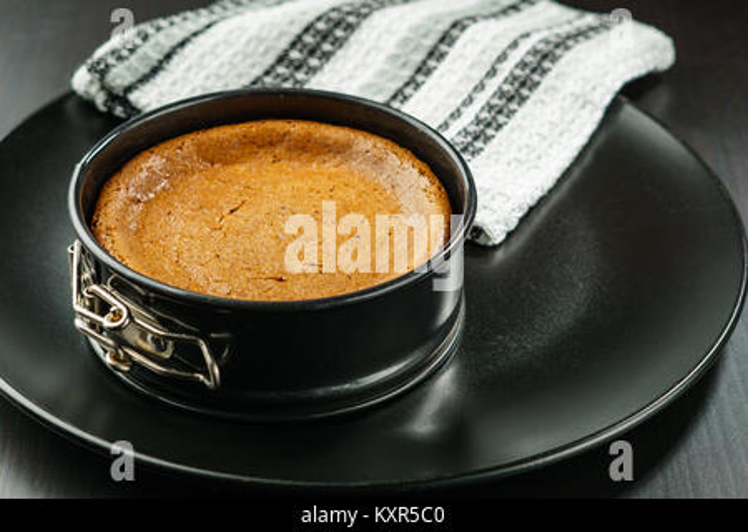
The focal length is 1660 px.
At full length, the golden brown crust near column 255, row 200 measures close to 10 centimeters.
